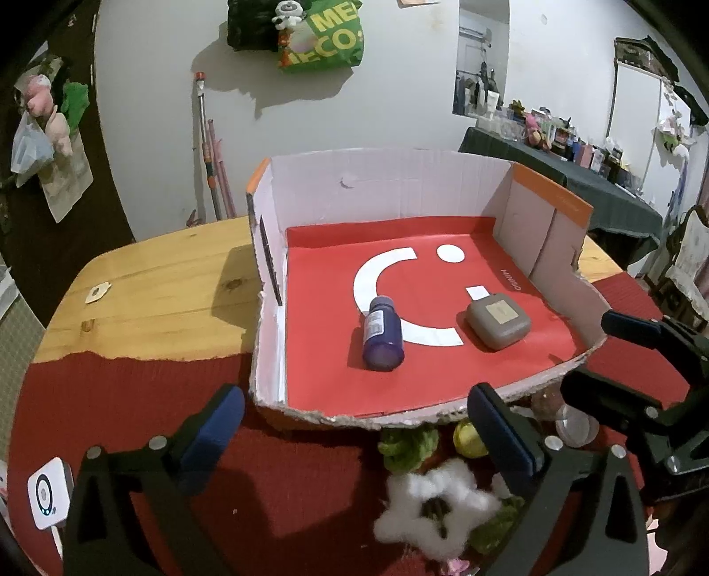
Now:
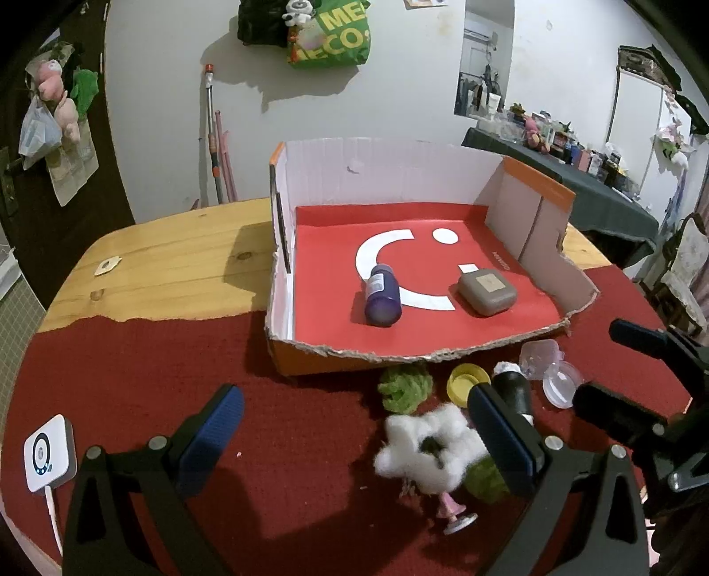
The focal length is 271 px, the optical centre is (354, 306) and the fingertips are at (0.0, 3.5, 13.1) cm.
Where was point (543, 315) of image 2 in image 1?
[558, 345]
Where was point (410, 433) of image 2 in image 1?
[412, 494]
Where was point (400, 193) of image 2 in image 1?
[399, 208]
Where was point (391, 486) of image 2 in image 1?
[392, 548]
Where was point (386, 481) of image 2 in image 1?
[386, 545]
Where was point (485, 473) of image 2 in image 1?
[491, 533]
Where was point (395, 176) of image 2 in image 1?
[393, 189]
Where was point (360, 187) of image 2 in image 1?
[355, 203]
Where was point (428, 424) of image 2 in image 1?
[432, 484]
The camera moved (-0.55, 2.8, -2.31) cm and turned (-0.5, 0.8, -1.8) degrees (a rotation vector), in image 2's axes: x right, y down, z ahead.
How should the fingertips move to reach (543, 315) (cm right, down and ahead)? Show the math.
Match in image 1: (558, 345)
Lens distortion: too large to triangulate
Estimated depth ≈ 21.1 cm
Right of the camera ≈ 17.9 cm
Down from the camera ≈ 0.9 cm
Offset = (right, down, depth) − fingertips = (17.9, 0.9, 21.1) − (0.0, 3.5, 13.1) = (17.9, -2.6, 8.0) cm
If I closed now, would that point be between the fingertips? no
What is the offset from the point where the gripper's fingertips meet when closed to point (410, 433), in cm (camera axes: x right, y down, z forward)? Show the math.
Match in image 1: (412, 494)
Lens distortion: too large to triangulate
Estimated depth ≈ 14.0 cm
Right of the camera ≈ 3.1 cm
Down from the camera ≈ 7.2 cm
Offset = (right, down, depth) − fingertips = (3.1, 7.2, 14.0) − (0.0, 3.5, 13.1) = (3.1, 3.7, 0.9) cm
If I closed now, would that point be between the fingertips? no
